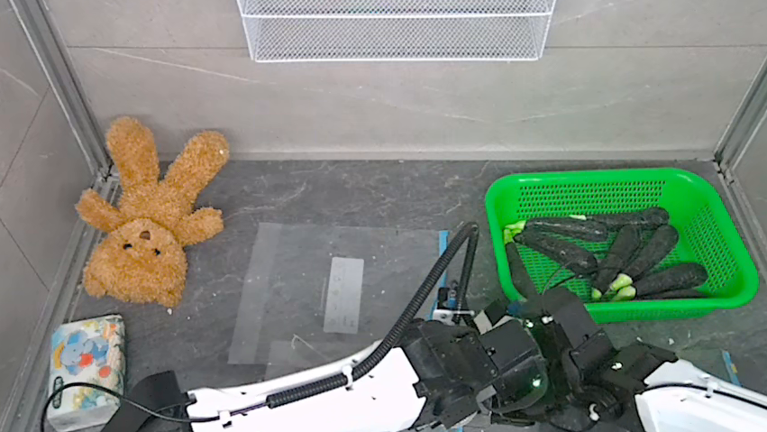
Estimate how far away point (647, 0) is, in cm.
102.2
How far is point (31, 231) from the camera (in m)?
0.989
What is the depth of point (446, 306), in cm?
72.8
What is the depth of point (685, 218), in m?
1.097
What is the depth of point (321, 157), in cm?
123.5
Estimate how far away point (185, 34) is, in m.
1.063
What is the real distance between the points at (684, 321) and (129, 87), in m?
0.996
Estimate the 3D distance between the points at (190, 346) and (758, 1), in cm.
102.3
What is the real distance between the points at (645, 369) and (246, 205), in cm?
75.4
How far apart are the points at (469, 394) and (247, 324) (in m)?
0.546
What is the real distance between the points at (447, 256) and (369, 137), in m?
0.672
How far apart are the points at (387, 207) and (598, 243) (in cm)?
36.4
